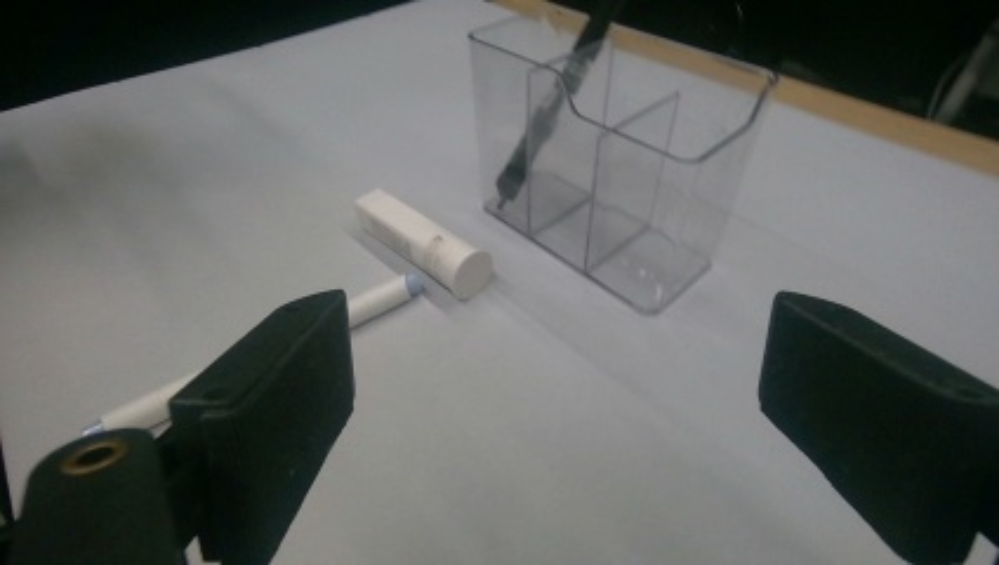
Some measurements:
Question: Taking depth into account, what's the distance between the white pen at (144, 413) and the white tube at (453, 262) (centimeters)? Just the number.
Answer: 14.1

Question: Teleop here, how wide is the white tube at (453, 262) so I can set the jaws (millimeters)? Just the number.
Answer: 24

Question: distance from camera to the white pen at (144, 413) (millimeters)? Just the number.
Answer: 203

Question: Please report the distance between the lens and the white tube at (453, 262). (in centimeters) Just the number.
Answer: 24.3

